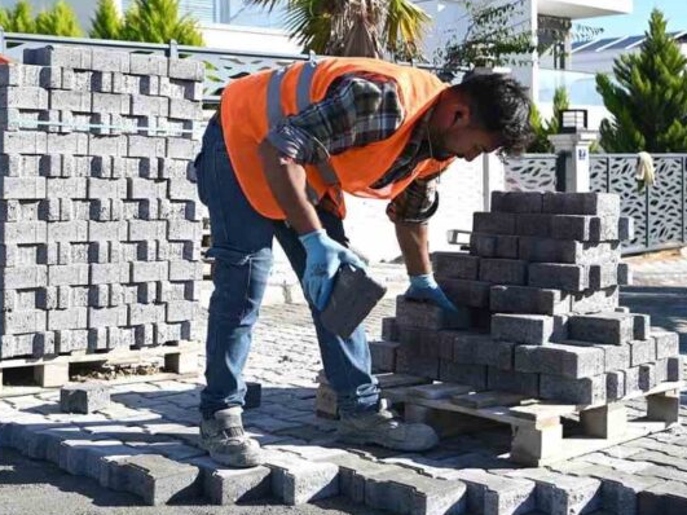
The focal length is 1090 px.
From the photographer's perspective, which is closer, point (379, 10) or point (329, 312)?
point (329, 312)

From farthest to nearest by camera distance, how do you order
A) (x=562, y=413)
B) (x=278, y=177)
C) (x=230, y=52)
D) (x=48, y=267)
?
(x=230, y=52)
(x=48, y=267)
(x=562, y=413)
(x=278, y=177)

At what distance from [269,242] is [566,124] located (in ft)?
44.9

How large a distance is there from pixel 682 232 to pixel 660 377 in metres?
16.0

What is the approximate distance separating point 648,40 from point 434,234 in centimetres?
971

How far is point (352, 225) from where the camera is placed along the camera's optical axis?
14255 millimetres

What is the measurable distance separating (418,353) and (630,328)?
37.9 inches

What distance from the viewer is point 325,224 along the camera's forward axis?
184 inches

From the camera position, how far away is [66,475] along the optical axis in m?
4.52

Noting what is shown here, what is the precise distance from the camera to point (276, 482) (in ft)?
14.0

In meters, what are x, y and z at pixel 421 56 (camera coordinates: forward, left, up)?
(15.99, -1.14, 2.96)

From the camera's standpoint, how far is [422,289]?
512 cm

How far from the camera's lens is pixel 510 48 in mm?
17973

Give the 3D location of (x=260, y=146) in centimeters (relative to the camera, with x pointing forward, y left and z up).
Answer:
(389, 30, 40)

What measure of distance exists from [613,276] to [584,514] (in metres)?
1.30

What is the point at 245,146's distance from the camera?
421 cm

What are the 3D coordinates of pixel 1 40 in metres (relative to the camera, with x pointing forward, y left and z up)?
(10.83, 3.50, 2.22)

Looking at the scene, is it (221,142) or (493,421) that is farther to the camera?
(493,421)

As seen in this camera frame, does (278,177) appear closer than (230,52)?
Yes

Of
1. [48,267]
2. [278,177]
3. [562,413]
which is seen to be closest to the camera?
[278,177]

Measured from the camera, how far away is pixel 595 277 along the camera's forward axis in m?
4.98

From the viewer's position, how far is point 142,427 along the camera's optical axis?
16.5 ft

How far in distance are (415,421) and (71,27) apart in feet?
39.5
